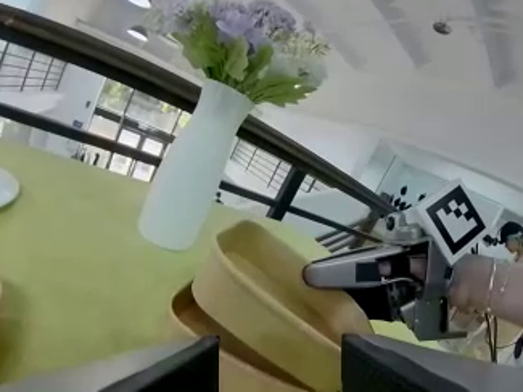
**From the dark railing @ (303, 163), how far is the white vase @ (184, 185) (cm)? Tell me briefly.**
Best guess: 61.4 cm.

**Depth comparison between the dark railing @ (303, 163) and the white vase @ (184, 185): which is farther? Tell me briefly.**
I think the dark railing.

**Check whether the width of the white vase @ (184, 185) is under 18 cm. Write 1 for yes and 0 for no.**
1

